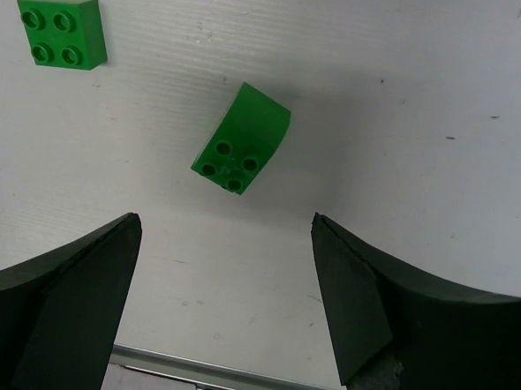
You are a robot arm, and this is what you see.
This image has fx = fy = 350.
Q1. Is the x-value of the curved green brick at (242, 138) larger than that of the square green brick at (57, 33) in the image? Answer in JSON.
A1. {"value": "yes"}

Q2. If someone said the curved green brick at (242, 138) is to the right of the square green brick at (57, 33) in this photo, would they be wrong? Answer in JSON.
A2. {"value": "no"}

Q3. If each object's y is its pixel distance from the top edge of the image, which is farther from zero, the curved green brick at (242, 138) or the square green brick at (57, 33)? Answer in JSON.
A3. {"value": "the curved green brick"}

